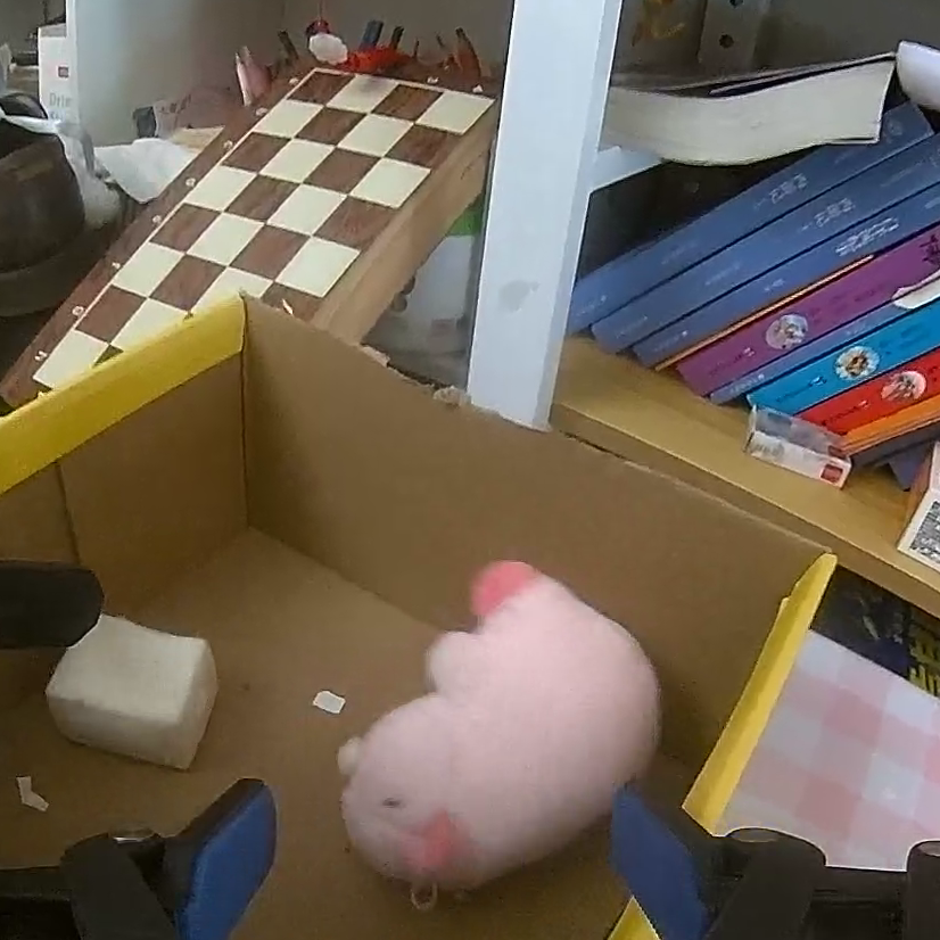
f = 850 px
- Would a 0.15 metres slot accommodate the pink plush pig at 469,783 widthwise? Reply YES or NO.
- YES
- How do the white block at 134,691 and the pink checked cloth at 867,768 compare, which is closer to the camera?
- the white block
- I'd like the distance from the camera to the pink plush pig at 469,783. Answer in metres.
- 0.240 metres
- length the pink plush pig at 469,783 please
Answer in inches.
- 4.0 inches
